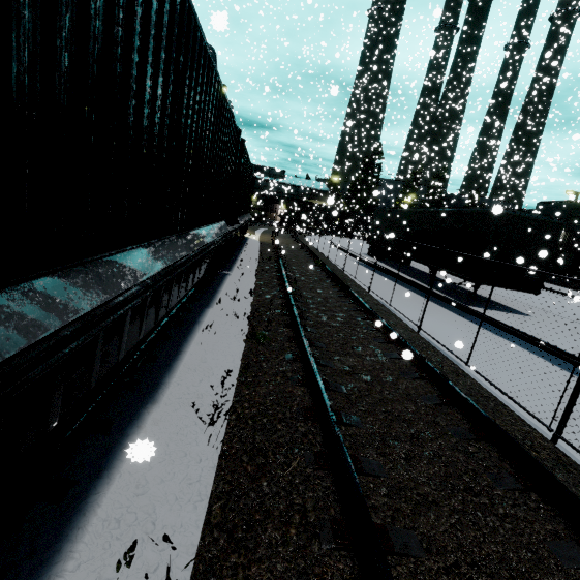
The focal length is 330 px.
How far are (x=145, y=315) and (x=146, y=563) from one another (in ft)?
6.28

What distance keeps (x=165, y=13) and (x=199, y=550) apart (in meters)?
4.14

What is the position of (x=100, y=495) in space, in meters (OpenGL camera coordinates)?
(-1.36, -1.47, -2.33)

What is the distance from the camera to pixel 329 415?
3.56 metres

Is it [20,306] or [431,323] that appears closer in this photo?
[20,306]

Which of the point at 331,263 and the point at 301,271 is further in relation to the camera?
the point at 331,263

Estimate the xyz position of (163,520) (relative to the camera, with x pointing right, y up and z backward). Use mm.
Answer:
(-907, -1650, -2346)

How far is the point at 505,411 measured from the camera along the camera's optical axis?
16.7 ft

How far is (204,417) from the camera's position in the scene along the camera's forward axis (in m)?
3.52

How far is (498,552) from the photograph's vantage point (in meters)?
2.62

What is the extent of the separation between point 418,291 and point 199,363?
48.6 ft

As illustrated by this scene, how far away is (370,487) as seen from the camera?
2.98 meters

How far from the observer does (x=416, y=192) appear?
75263mm

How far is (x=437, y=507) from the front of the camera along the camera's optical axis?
116 inches

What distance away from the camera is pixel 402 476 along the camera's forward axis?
10.6 feet

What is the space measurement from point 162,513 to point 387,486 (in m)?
1.93

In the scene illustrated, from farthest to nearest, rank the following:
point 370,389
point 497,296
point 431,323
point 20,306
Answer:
1. point 497,296
2. point 431,323
3. point 370,389
4. point 20,306

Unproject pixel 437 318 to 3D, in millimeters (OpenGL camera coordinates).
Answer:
(4761, -923, -10867)

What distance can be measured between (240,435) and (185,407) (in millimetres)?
680

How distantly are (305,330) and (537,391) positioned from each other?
441 centimetres

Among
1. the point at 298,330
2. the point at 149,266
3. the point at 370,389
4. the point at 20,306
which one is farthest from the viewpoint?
the point at 298,330

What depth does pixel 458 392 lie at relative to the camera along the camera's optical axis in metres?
4.74
